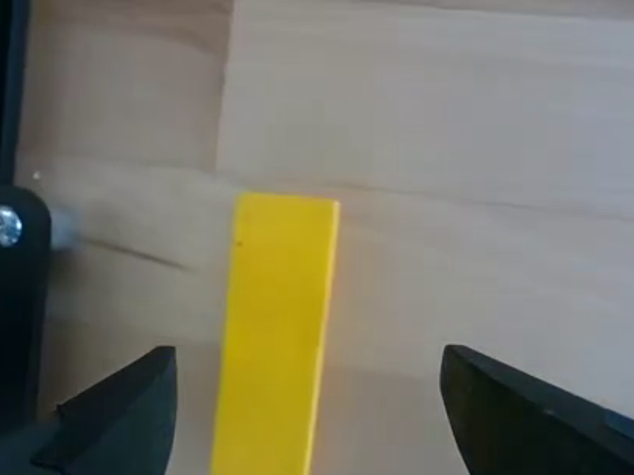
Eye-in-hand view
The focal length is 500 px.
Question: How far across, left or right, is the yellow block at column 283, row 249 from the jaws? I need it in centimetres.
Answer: 0.3 cm left

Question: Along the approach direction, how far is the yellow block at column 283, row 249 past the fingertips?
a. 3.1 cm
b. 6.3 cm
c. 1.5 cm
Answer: a. 3.1 cm

